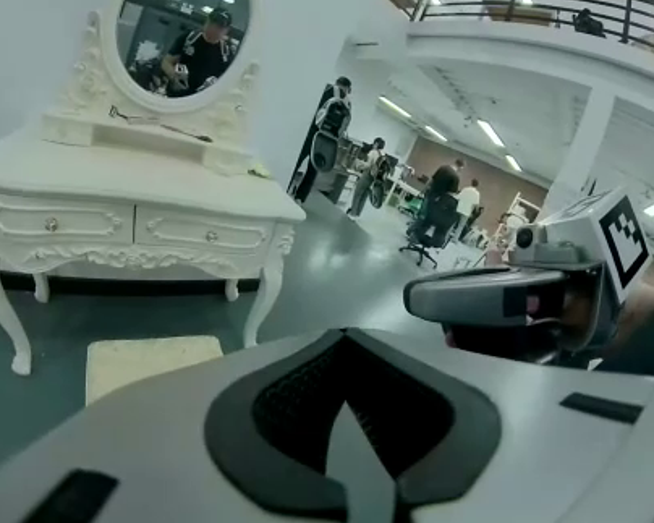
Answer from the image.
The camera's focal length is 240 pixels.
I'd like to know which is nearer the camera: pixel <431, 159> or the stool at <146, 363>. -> stool at <146, 363>
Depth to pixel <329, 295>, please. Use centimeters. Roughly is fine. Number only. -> 179
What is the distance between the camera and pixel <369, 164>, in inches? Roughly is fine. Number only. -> 144
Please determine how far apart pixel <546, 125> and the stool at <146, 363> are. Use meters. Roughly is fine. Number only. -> 3.97
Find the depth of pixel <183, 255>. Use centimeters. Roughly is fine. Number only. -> 63
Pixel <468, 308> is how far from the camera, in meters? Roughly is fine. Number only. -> 0.14
